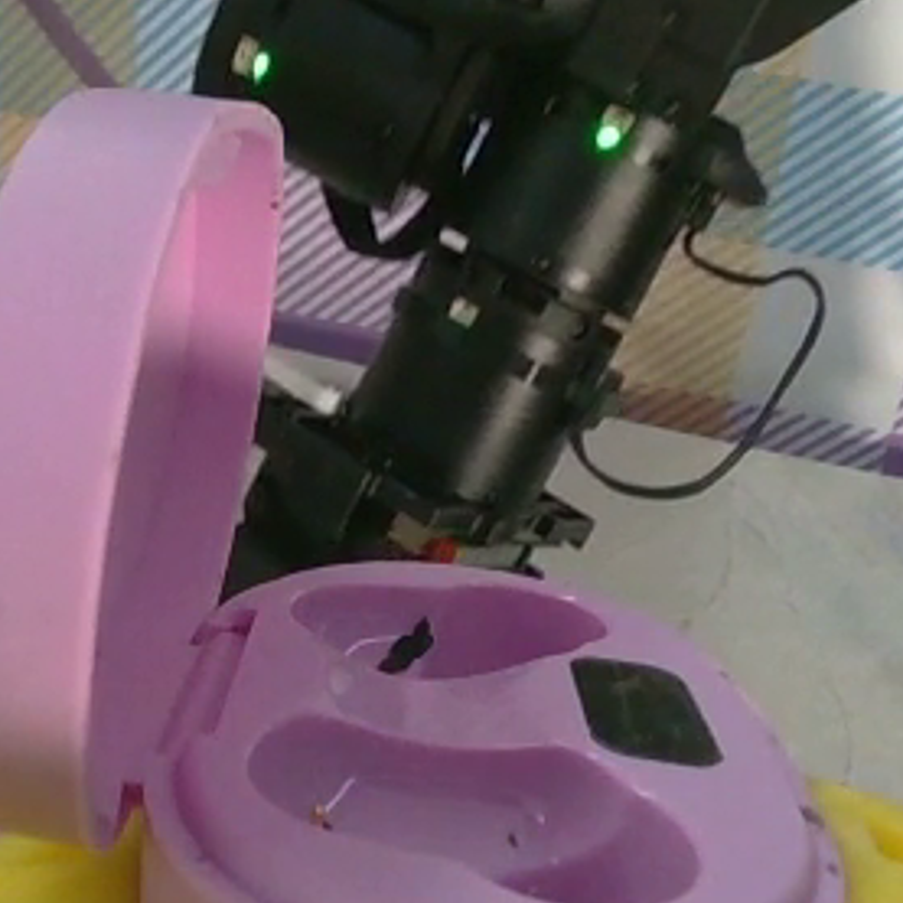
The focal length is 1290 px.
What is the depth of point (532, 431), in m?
0.321
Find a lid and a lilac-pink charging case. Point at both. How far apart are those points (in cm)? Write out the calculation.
Lid: pixel (96, 392), depth ≈ 5.3 cm
Lilac-pink charging case: pixel (503, 894), depth ≈ 5.9 cm
Offset across the image ≈ 2.9 cm
Depth offset = 5.9 − 5.3 = 0.6 cm
Total distance = √(offset across the image² + depth offset²) = √(2.9² + 0.6²) = 3.0 cm
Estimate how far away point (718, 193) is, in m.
0.328
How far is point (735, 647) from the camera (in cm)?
47.2
